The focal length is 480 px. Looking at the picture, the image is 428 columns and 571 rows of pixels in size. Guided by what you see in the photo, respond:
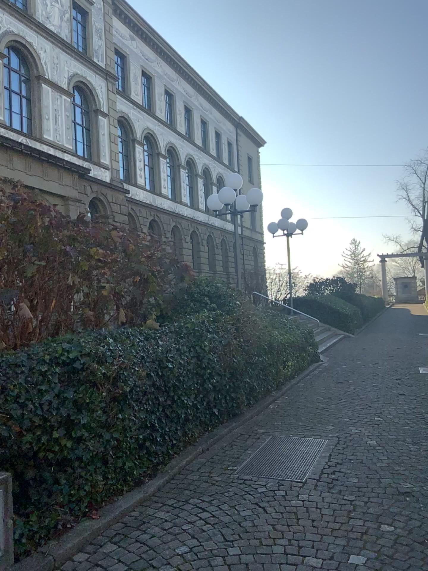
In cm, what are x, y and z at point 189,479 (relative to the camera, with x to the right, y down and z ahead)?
(-21, 179, 425)

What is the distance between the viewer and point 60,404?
11.5ft

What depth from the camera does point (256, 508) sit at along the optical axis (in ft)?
12.0

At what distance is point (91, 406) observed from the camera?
371cm

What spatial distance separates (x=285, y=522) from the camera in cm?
344

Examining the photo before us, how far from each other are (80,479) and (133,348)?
49.8 inches

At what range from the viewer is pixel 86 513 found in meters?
3.50

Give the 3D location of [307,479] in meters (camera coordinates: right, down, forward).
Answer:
(0.83, 1.75, 4.17)

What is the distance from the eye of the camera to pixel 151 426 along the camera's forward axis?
4602 millimetres

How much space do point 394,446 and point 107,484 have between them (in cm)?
295

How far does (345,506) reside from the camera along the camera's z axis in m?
3.66

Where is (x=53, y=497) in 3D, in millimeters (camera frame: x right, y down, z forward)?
(-1127, 1540, 3361)

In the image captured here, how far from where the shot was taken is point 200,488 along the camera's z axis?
405 cm

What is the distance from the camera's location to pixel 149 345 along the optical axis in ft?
15.7
